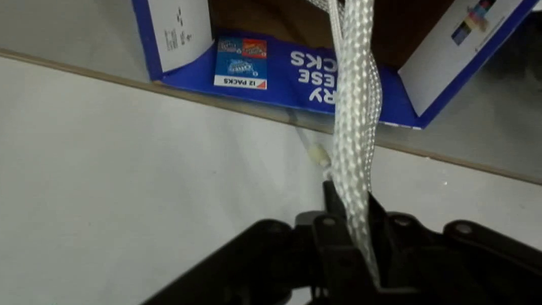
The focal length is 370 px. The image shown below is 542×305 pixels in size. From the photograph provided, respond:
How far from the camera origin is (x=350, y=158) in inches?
6.00

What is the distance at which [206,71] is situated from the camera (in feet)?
1.036

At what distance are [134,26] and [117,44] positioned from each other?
0.095 feet

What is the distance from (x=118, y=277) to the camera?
237 mm

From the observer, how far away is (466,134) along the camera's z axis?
388mm

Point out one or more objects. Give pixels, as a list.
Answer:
- white ropes (355, 97)

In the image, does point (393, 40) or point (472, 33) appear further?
point (393, 40)

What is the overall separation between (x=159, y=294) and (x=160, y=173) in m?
0.196

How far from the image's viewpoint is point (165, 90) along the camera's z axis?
1.042 ft

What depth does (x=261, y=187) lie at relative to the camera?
29.3cm

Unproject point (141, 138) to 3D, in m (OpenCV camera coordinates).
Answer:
(-0.101, -0.011, 0.290)

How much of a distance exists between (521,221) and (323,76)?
232 mm

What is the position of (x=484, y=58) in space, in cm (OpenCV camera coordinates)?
(15.4, -6.8, 26.5)

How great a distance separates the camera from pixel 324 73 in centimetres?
34.1

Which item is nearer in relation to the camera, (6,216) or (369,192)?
(369,192)

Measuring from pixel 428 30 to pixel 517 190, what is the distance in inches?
7.29

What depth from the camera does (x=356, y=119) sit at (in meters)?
0.154

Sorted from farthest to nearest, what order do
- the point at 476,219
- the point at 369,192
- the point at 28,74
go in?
the point at 476,219 > the point at 28,74 > the point at 369,192
